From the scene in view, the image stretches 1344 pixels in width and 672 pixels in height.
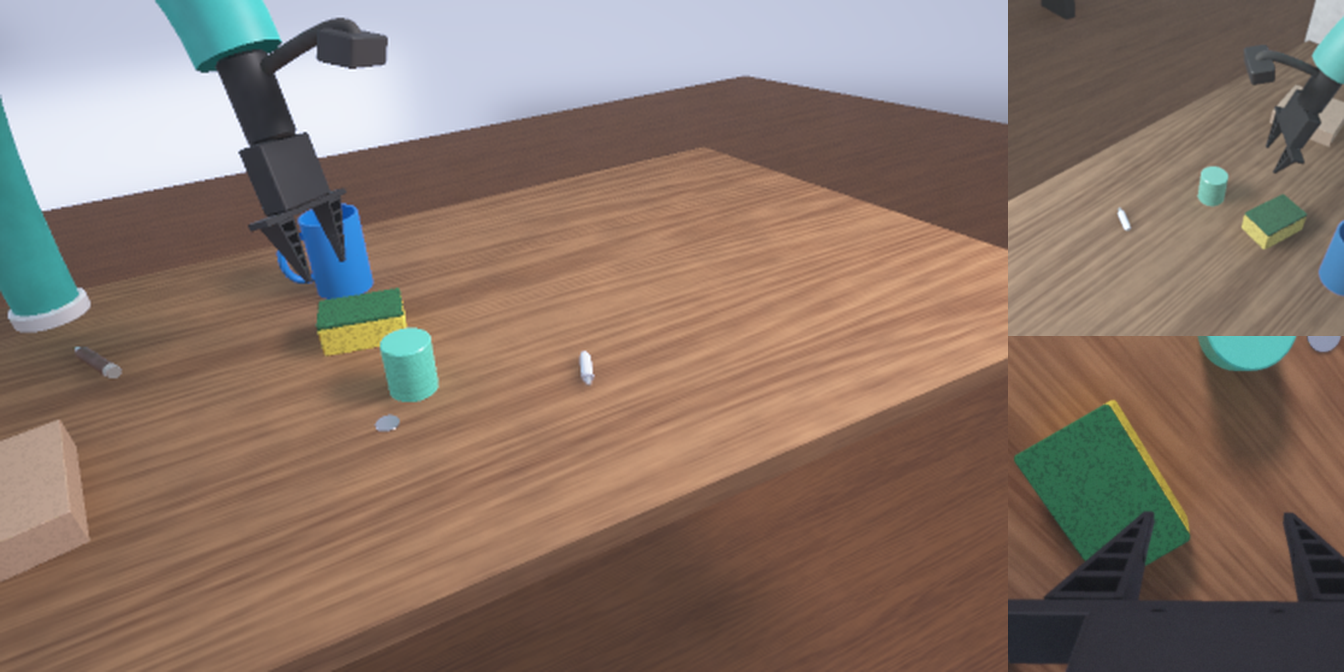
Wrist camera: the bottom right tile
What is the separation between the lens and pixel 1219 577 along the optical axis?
1.056ft

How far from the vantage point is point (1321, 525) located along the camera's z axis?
0.313 metres

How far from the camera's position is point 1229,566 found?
0.320 metres

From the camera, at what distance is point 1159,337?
274mm

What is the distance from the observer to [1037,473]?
257 mm
